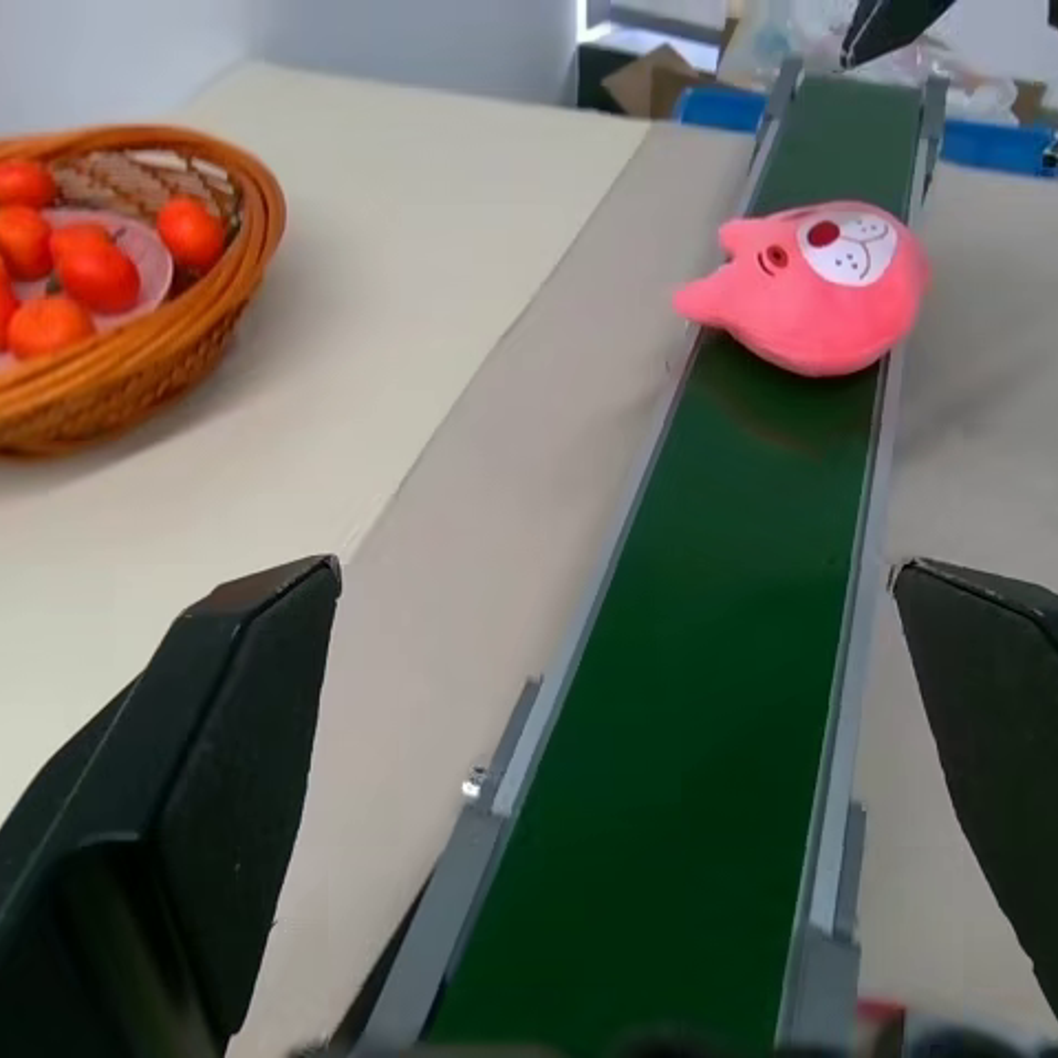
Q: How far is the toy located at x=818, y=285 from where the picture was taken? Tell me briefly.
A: In camera coordinates, the toy located at x=818, y=285 has a depth of 35.5 centimeters.
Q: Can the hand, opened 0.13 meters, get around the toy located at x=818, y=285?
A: Yes
